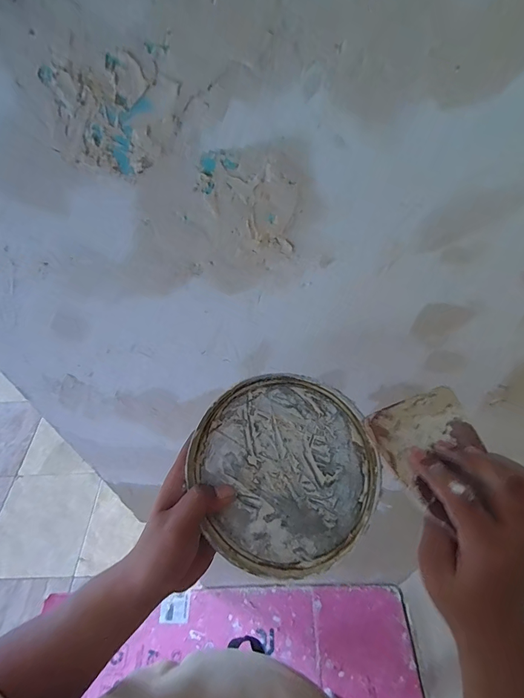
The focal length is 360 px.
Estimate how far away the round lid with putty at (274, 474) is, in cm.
29.1
